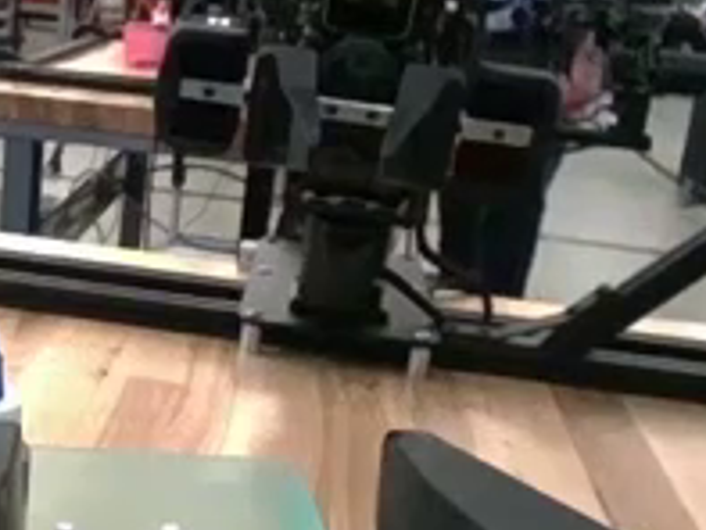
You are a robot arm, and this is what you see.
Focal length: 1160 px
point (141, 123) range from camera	181 centimeters
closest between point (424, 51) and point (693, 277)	Point (424, 51)
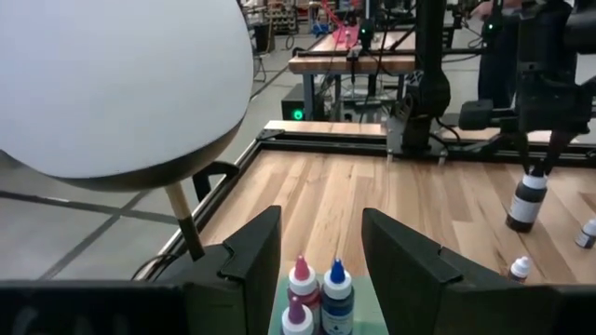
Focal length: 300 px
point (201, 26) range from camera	19 centimeters
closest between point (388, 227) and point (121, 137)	Point (388, 227)
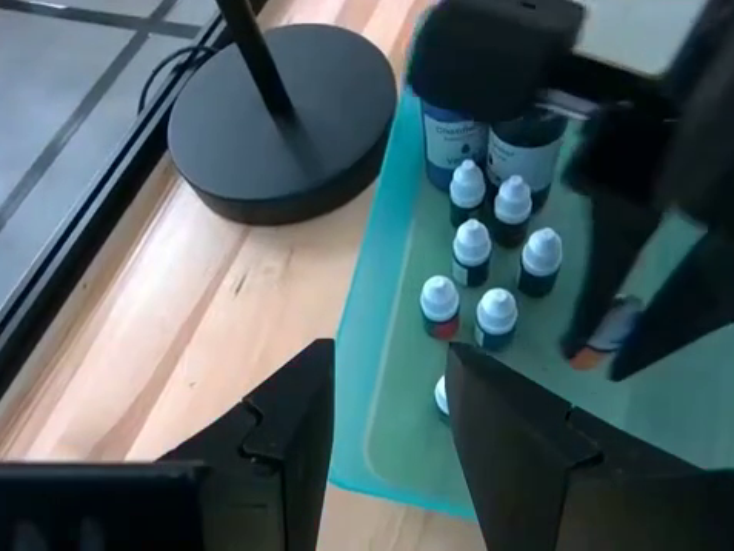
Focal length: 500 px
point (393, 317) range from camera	27 centimeters
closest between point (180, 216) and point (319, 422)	Point (319, 422)
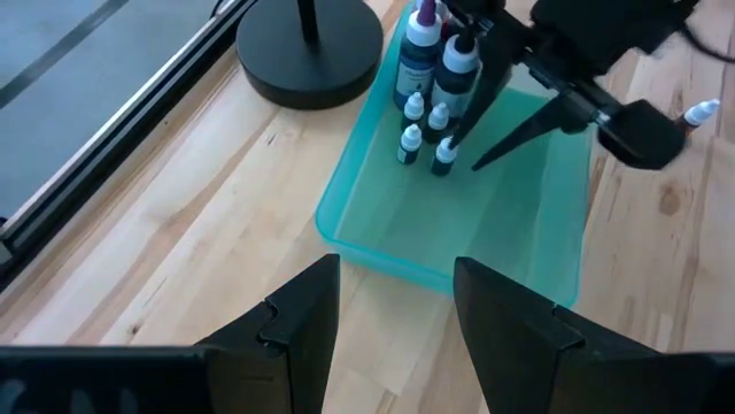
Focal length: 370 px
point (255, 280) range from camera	31 centimeters
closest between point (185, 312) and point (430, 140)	Point (185, 312)
